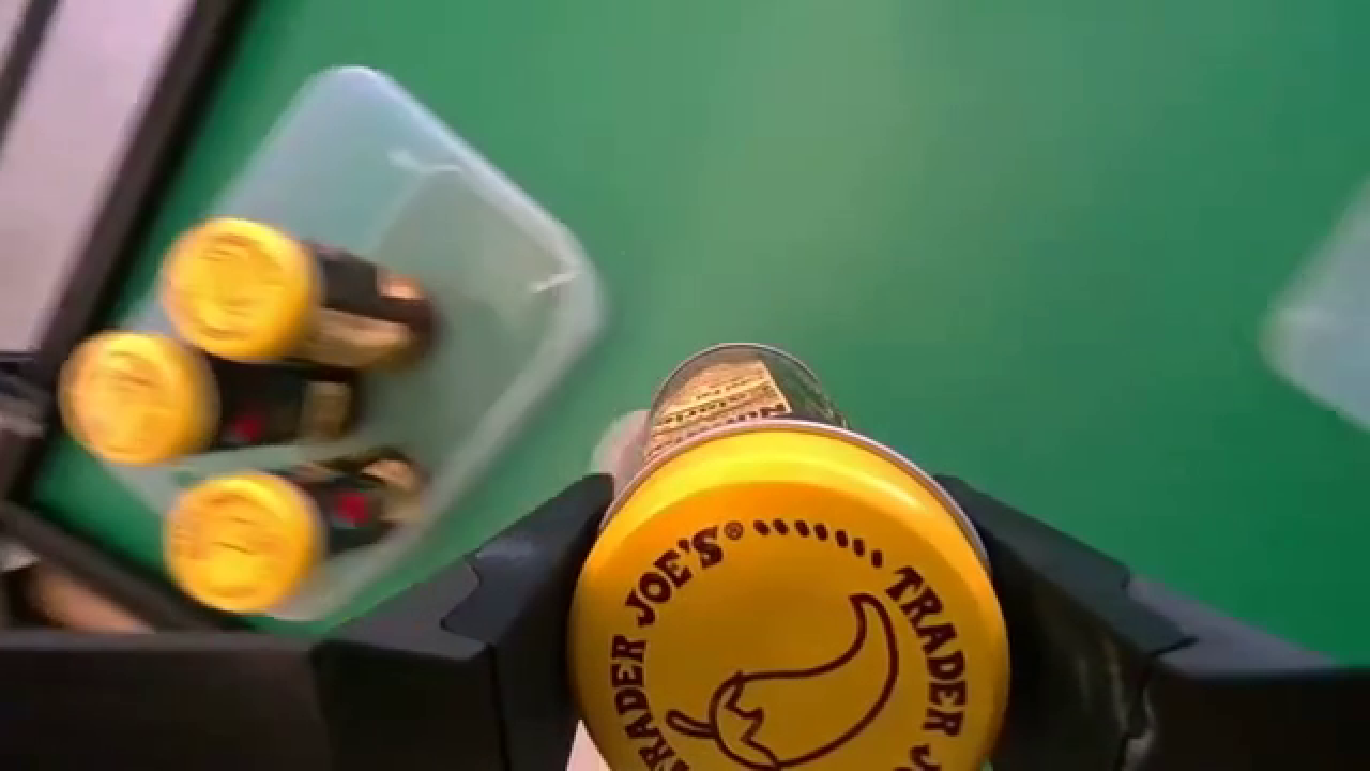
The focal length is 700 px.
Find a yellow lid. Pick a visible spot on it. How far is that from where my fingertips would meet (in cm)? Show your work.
Where the fingertips would meet: pixel (755, 514), depth ≈ 11.0 cm
Yellow lid: pixel (793, 639), depth ≈ 7.2 cm
Forward = object depth − fingertip depth = 7.2 − 11.0 = -3.8 cm
Right of the fingertips ≈ 0.0 cm
Down from the fingertips ≈ 0.7 cm
Distance = √(forward² + right² + down²) = √((-3.8)² + 0.0² + 0.7²) = 3.9 cm
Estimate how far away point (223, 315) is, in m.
0.237
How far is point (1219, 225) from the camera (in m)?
0.306
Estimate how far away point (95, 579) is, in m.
0.355
